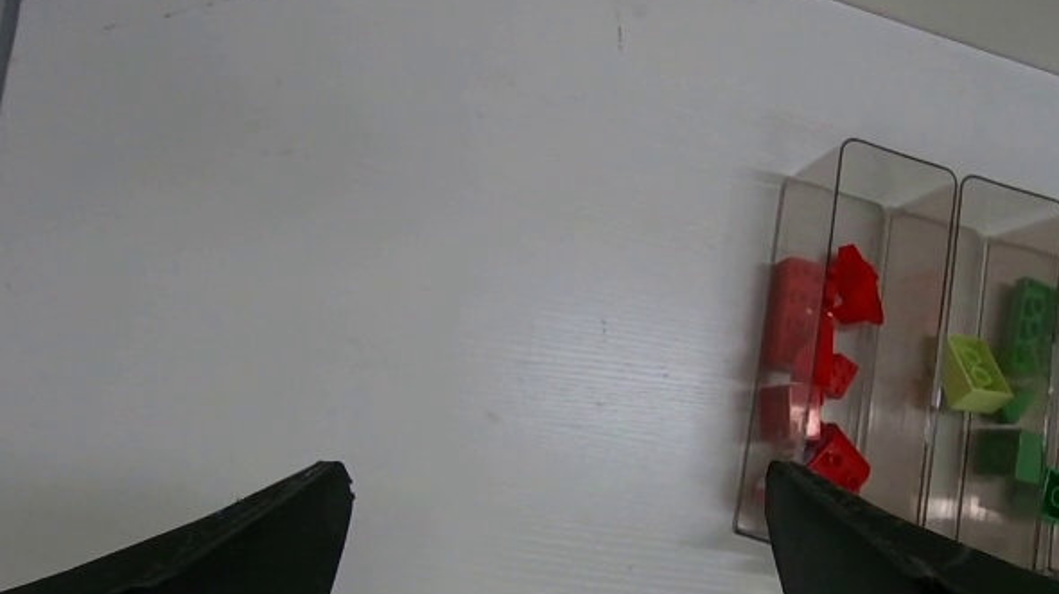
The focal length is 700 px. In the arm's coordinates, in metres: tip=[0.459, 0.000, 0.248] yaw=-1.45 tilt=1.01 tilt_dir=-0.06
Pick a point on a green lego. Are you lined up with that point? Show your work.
Green lego: pixel (975, 383)
Spot straight below the gripper: (450, 474)
Error right in the image ≈ 0.317 m
Error up in the image ≈ 0.052 m
Image right, in the arm's axes = (cos(yaw), sin(yaw)) = (cos(-1.45), sin(-1.45)) = (0.121, -0.993)
Image up, in the arm's axes = (-sin(yaw), cos(yaw)) = (0.993, 0.121)
Move = error right × image right + error up × image up = 0.317 × (0.121, -0.993) + 0.052 × (0.993, 0.121) = (0.090, -0.308) m
Target = tip + move = (0.459, 0.000) + (0.090, -0.308) = (0.549, -0.308) m
Distance to move = √(0.090² + (-0.308)²) = 0.321 m
Lined up (within 0.02 m)? 0.321 ≥ 0.02, so no
